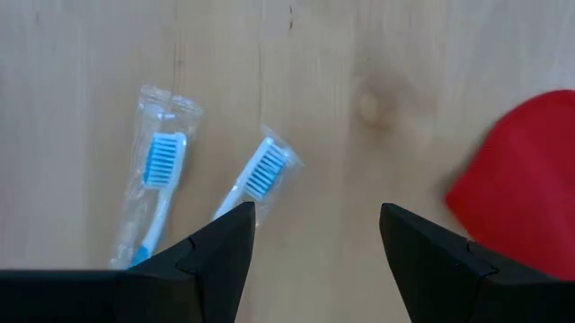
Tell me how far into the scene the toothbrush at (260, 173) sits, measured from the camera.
Around 149 millimetres.
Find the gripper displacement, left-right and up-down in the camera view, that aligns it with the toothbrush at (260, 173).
About 25 millimetres left and 0 millimetres up.
